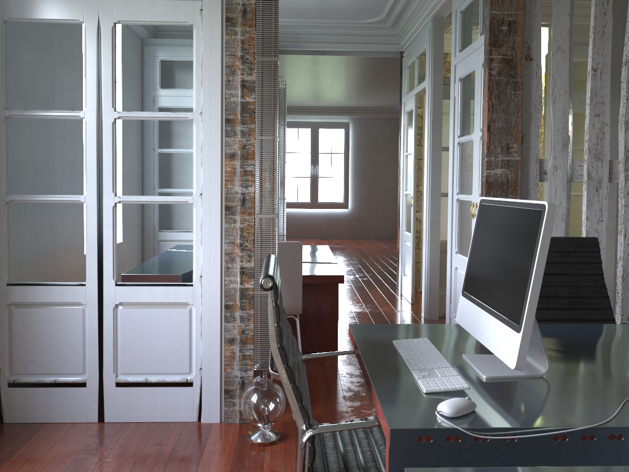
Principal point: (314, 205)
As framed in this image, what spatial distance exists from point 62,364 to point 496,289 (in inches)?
91.2

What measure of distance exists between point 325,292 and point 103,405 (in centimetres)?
171

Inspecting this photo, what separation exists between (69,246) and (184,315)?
690 millimetres

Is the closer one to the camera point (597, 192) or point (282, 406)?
point (282, 406)

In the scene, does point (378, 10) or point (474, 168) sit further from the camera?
point (378, 10)

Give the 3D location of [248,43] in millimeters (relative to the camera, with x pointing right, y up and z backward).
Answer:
(-335, 824, -2762)

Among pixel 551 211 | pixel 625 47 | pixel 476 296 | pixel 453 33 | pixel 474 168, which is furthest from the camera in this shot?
pixel 453 33

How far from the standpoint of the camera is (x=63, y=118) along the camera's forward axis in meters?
2.78

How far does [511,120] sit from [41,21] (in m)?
2.43

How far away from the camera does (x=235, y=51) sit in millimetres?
2761

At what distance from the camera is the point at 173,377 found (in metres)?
2.86

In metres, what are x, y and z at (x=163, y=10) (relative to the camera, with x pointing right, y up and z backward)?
(-0.77, 0.99, -2.76)

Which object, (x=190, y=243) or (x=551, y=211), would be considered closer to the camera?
(x=551, y=211)

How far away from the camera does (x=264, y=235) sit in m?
2.83

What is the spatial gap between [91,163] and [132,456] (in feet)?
4.68

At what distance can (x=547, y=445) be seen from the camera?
46.4 inches

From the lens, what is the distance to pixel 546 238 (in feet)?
4.28

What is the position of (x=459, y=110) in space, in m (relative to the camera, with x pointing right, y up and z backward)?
(1.10, 0.72, -4.14)

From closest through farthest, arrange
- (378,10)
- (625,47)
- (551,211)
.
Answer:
(551,211)
(625,47)
(378,10)

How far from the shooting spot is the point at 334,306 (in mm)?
4003

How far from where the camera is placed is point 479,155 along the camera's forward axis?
3.65 meters

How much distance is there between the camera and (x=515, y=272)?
141 centimetres

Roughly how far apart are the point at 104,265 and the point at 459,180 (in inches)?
103
